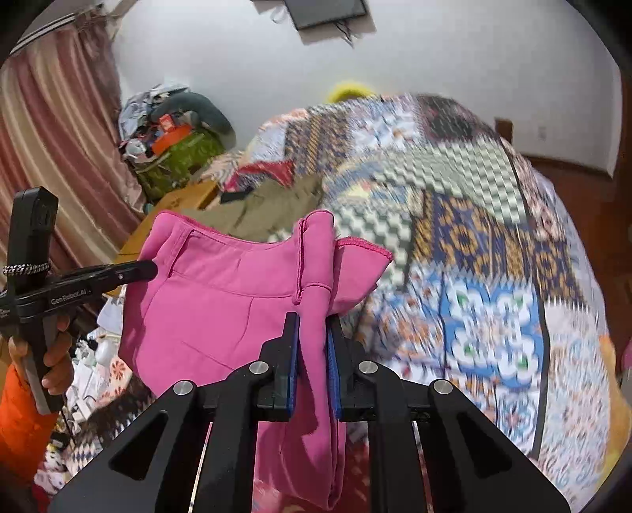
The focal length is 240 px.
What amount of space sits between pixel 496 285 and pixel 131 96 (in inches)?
100.28

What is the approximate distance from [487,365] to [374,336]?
121mm

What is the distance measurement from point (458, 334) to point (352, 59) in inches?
55.61

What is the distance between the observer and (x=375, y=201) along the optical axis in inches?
11.93

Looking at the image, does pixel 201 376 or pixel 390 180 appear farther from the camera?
pixel 390 180

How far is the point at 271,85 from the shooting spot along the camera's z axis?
1204 mm

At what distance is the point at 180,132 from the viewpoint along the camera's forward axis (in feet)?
4.141

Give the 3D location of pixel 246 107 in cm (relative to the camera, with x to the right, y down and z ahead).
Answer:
(-41.6, -103.0, 135.2)

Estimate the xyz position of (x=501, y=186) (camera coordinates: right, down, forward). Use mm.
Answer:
(314, -124, 294)

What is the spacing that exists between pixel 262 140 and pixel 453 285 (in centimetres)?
66.7

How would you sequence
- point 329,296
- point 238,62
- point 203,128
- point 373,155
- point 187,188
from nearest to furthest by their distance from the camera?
point 329,296 < point 373,155 < point 187,188 < point 238,62 < point 203,128

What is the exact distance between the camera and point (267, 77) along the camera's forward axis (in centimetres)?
116.4

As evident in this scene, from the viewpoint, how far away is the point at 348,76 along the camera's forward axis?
1.066 metres

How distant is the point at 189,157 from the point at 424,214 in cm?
152.0

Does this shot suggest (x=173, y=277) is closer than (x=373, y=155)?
Yes

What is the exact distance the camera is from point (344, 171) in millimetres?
472

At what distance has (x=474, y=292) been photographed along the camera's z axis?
23.5 centimetres

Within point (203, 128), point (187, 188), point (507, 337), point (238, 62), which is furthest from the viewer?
point (203, 128)

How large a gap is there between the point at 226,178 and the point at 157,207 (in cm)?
31.3

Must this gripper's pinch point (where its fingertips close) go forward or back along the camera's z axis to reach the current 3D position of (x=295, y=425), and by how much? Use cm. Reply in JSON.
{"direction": "back", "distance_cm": 3.8}

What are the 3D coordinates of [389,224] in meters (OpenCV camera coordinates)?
(0.097, -0.045, 0.282)

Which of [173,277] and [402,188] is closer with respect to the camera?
[173,277]

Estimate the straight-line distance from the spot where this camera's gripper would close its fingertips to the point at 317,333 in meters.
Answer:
0.018

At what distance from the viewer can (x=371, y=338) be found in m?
0.217

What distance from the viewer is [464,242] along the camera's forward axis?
26.4 cm

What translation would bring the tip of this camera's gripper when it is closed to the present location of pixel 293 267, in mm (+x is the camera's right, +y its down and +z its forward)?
(-11, -33, 20)

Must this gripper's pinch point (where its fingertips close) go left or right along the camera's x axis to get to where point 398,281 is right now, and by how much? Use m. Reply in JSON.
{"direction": "right", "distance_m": 0.097}
